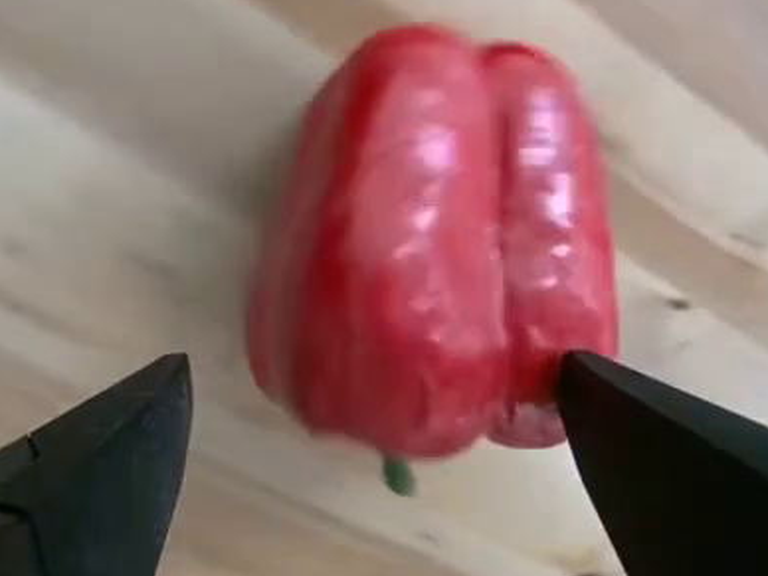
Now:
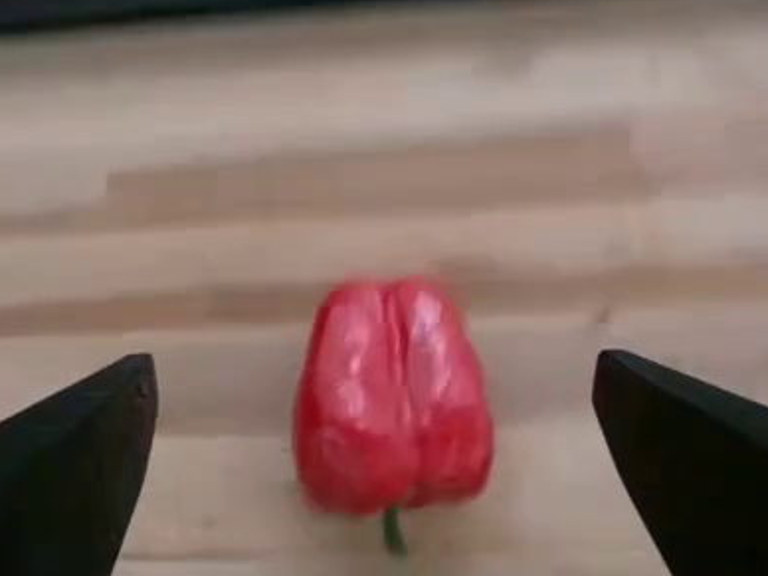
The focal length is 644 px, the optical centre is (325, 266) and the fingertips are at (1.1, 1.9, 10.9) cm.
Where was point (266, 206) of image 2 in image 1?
out of view
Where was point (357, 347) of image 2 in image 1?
[433, 176]
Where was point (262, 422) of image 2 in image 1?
[167, 152]
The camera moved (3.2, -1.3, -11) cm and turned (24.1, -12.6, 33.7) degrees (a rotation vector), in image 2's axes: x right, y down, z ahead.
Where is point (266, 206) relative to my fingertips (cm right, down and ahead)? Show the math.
In image 1: out of view, so can't triangulate
Estimated depth ≈ 28.4 cm
Right of the camera = (x - centre x) * depth / focal length = (266 - 325) * 28.4 / 644 = -2.6 cm
Down from the camera = (y - centre y) * depth / focal length = (206 - 266) * 28.4 / 644 = -2.6 cm
From the fingertips = (right, down, depth) - fingertips = (-2.6, -2.6, 28.4) - (1.1, 1.9, 10.9) = (-3.7, -4.5, 17.5) cm
Between the fingers? no
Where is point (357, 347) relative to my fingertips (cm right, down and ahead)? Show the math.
In image 1: (433, 176)
Lens distortion: small
Corrected for the turn = (433, 176) rotated by (-24.1, 12.6, -33.7) degrees = (589, 347)
Shift in x = 589 - 357 = 232 px
Pixels from centre = 589 - 325 = 264 px
Depth = (focal length * move right - pixels from centre * move ahead) / shift = (644 * 3.2 - 264 * (-11)) / 232 = (2060.8 - (-2904)) / 232 = 4964.8 / 232 = 21.4 cm
Right of the camera = (x - centre x) * depth / focal length = (357 - 325) * 21.4 / 644 = 1.1 cm
Down from the camera = (y - centre y) * depth / focal length = (347 - 266) * 21.4 / 644 = 2.7 cm
From the fingertips = (right, down, depth) - fingertips = (1.1, 2.7, 21.4) - (1.1, 1.9, 10.9) = (0.0, 0.8, 10.5) cm
Between the fingers? no
